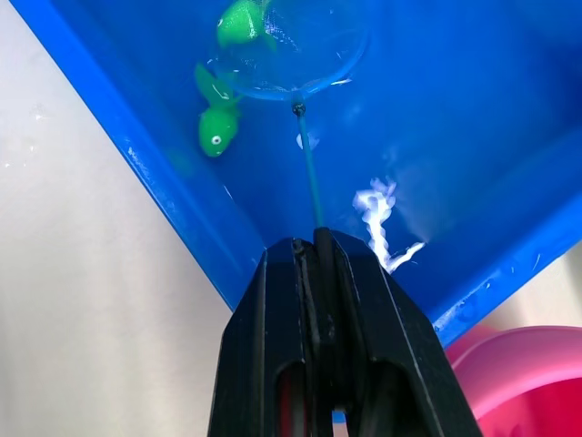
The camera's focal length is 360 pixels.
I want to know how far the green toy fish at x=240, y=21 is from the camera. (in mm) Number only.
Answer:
157
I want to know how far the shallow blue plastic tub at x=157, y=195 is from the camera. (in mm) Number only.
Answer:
100
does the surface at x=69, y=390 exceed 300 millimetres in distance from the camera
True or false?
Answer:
False.
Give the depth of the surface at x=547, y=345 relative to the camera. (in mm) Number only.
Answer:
105
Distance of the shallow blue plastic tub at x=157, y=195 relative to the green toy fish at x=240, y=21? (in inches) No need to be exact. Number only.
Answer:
4
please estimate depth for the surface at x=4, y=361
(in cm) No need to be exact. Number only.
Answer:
18
